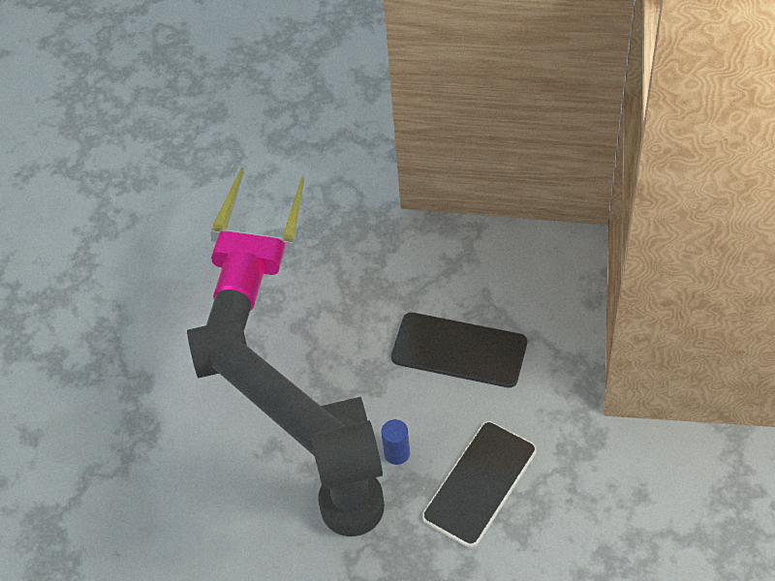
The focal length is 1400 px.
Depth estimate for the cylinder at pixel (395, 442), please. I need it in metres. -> 1.58
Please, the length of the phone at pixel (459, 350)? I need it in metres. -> 0.16
